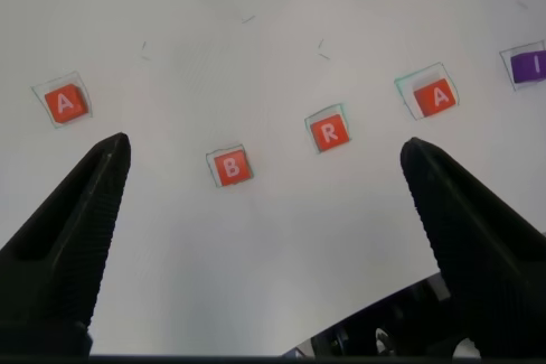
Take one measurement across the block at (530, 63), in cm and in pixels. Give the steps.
True size: about 3.1 cm
Opposite edges: (529, 52), (533, 80)
Size in pixels = sqrt((533 - 529)^2 + (80 - 52)^2) = 28 px
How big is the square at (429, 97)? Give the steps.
True size: about 5.1 cm
Opposite edges: (419, 70), (436, 113)
Size in pixels = sqrt((436 - 419)^2 + (113 - 70)^2) = 46 px
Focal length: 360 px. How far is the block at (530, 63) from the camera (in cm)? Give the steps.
Distance from the camera = focal length * true size / size in pixels = 360 * 3.1 / 28 = 39.9 cm
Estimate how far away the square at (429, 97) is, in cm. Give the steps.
Distance from the camera = focal length * true size / size in pixels = 360 * 5.1 / 46 = 39.9 cm
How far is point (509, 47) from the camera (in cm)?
39.1
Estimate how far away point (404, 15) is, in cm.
38.5
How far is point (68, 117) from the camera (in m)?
0.355
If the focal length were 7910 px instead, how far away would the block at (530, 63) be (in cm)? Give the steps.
Distance from the camera = focal length * true size / size in pixels = 7910 * 3.1 / 28 = 875.8 cm
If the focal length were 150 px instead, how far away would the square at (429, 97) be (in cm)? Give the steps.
Distance from the camera = focal length * true size / size in pixels = 150 * 5.1 / 46 = 16.6 cm
